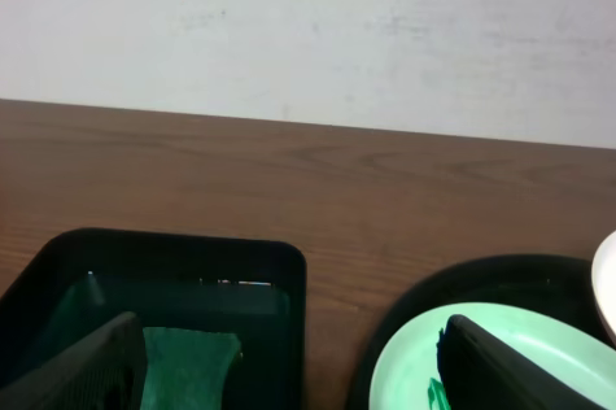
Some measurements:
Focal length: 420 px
To get the plate at (582, 362) centred in the shot as soon as possible, should the camera turn left or right?
Answer: right
Someone directly in front of the camera, looking back at it, wants to face the small rectangular dark tray at (196, 283). Should they turn right or left?
Answer: right
